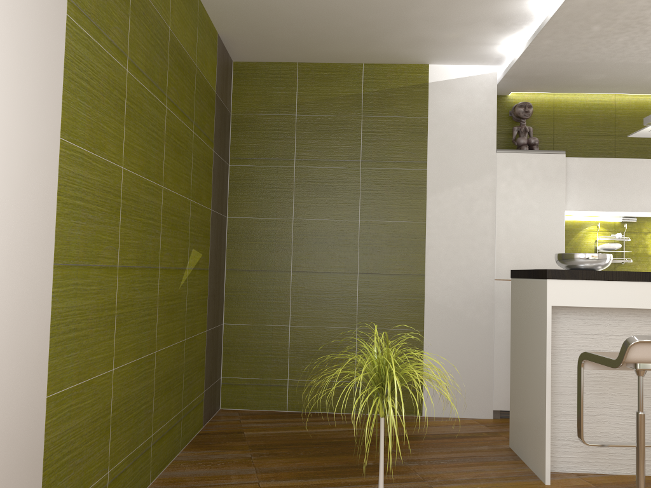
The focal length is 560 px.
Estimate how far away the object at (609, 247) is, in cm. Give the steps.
Opposite edges: (597, 248), (622, 246)
True size ≈ 20.7 cm
Size in pixels = √((622 - 597)² + (248 - 246)²) = 25 px
Distance = focal length × true size / size in pixels = 560 × 20.7 / 25 = 463.7 cm
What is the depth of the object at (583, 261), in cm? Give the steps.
Opposite edges: (555, 261), (612, 262)
True size ≈ 33.7 cm
Size in pixels = √((612 - 555)² + (262 - 261)²) = 57 px
Distance = focal length × true size / size in pixels = 560 × 33.7 / 57 = 331.1 cm
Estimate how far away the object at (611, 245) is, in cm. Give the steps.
Opposite edges: (597, 246), (621, 246)
True size ≈ 20.4 cm
Size in pixels = 621 - 597 = 24 px
Distance = focal length × true size / size in pixels = 560 × 20.4 / 24 = 476.0 cm
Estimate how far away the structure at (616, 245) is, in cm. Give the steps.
Opposite edges: (595, 240), (630, 240)
True size ≈ 29.0 cm
Size in pixels = 630 - 595 = 35 px
Distance = focal length × true size / size in pixels = 560 × 29.0 / 35 = 464.0 cm
